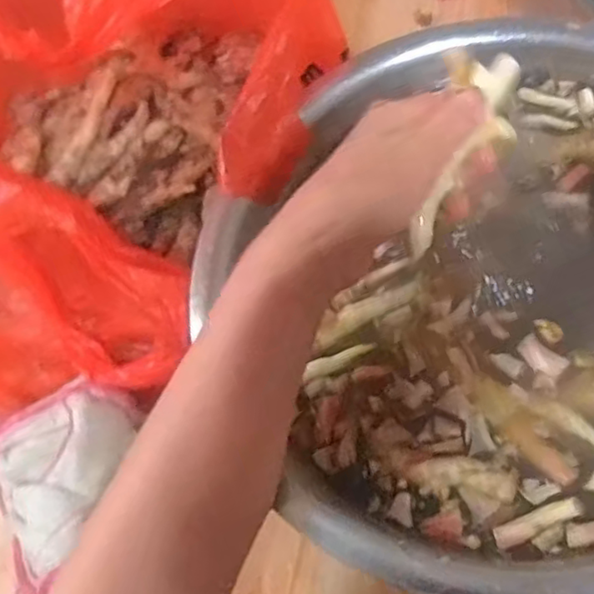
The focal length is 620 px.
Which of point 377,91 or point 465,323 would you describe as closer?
point 465,323

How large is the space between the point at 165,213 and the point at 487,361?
0.284 m

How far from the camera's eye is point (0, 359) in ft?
1.548

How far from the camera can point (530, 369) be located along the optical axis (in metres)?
0.334

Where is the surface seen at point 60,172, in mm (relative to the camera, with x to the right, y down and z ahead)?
(-175, -103, 541)

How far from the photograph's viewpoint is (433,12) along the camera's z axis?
59.2 cm

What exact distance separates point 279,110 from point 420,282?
5.83 inches

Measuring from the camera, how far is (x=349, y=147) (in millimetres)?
296

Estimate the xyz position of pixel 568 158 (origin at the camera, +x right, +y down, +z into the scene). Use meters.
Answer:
(0.186, -0.095, 0.386)

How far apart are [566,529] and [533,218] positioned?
184 mm

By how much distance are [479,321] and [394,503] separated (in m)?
0.108

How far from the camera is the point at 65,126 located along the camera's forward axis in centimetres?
57.6

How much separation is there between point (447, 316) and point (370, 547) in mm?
131

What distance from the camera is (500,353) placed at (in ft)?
1.124

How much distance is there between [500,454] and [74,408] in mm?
257

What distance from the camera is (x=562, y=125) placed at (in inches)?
15.58

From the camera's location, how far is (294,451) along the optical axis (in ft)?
1.142

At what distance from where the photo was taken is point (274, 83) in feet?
1.340

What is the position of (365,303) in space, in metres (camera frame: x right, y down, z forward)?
(0.045, 0.002, 0.376)
